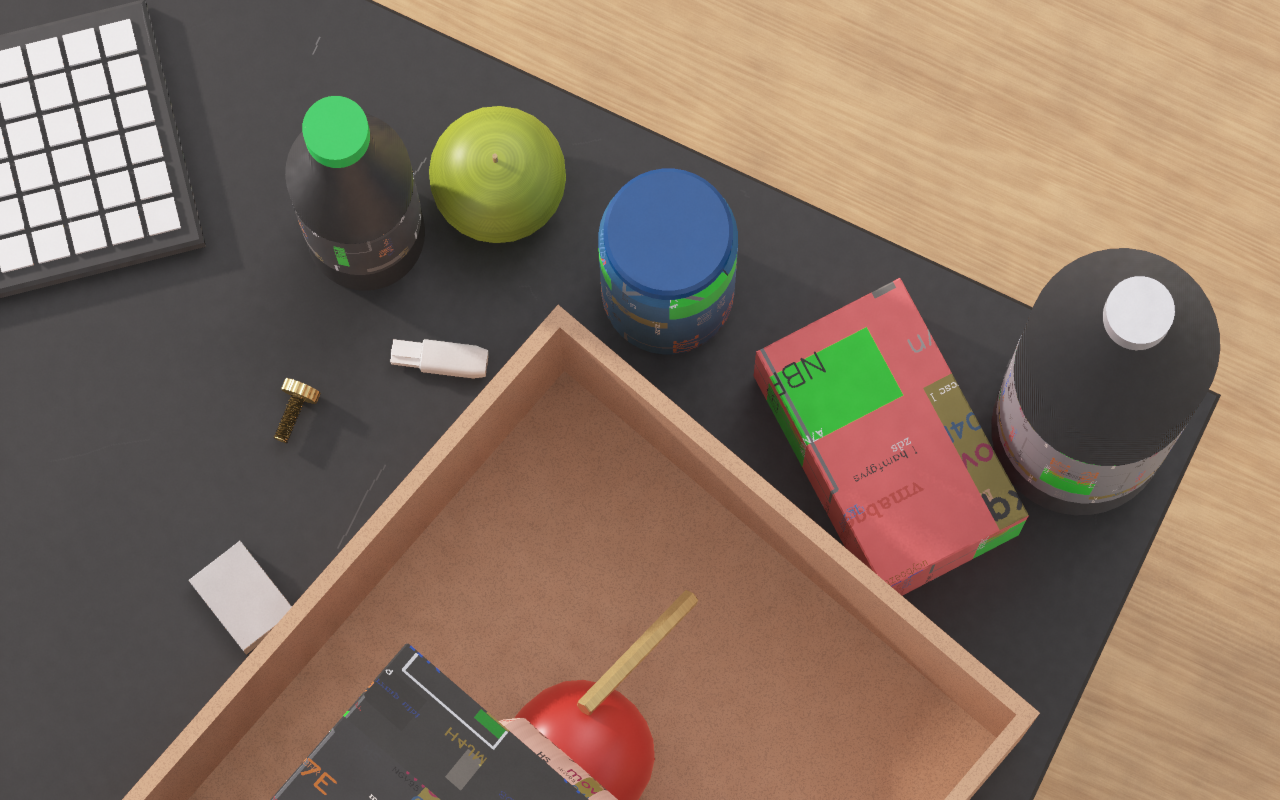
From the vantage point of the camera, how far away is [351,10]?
7.995 feet

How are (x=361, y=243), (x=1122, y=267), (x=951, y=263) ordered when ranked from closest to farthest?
1. (x=1122, y=267)
2. (x=361, y=243)
3. (x=951, y=263)

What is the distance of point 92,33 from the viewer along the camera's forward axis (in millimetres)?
2418

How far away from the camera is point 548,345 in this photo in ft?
7.538

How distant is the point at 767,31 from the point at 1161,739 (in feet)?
1.730

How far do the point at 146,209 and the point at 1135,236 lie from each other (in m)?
0.910

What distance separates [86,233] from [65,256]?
0.61 inches

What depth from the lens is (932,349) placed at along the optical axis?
91.98 inches

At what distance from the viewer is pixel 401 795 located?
6.919 feet

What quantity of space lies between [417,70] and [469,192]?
0.100m

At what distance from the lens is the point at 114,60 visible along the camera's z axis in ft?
7.925

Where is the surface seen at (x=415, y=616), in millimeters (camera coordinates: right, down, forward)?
(-112, 108, 2380)

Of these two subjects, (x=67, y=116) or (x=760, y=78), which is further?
(x=760, y=78)

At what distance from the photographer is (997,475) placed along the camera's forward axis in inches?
91.56

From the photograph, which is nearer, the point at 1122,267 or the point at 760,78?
the point at 1122,267

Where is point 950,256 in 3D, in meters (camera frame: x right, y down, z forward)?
(0.202, -0.093, 3.110)

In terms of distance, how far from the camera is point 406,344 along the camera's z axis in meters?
2.397

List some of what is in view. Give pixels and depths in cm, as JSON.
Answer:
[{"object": "block", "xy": [241, 596], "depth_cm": 236.8}]
